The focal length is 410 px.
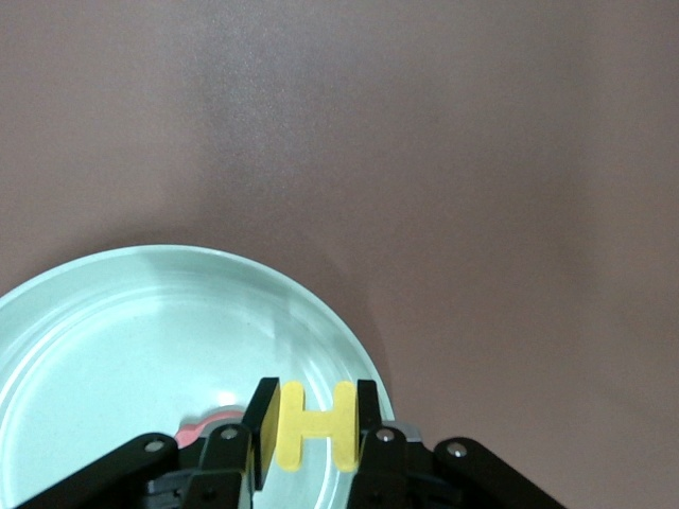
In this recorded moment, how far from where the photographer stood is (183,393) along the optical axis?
19.1 cm

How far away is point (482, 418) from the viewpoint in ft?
0.70

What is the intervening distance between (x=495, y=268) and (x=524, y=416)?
80 mm

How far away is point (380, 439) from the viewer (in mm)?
115

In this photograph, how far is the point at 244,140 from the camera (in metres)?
0.20

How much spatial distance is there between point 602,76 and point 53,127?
0.28 meters

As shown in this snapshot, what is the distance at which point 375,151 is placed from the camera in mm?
206

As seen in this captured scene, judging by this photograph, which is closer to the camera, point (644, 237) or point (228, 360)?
point (228, 360)

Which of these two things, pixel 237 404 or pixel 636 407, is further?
pixel 636 407

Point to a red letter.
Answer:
(187,436)

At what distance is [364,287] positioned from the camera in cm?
20.5

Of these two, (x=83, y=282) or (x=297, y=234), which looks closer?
(x=83, y=282)

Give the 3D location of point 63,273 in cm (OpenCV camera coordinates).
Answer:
(-11.2, 0.6, 16.3)

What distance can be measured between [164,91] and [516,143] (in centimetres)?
17.8

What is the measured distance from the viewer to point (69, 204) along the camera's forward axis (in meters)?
0.19

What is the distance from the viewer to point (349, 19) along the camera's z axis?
205mm

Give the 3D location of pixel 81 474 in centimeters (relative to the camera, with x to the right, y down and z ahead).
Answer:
(-6.2, 5.1, 9.7)

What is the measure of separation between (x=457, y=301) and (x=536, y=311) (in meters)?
0.04
